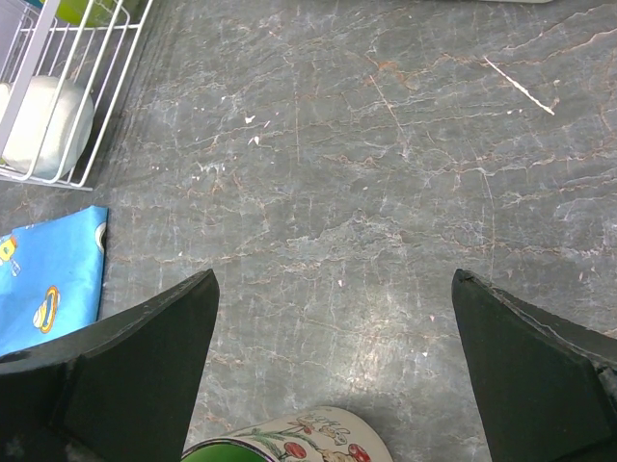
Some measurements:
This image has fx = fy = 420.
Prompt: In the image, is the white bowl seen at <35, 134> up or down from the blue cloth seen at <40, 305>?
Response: up

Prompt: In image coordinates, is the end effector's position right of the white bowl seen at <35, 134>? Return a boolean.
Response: True

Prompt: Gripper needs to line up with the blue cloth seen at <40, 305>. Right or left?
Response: left

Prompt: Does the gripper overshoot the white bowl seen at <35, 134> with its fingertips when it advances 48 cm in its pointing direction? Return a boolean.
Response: True

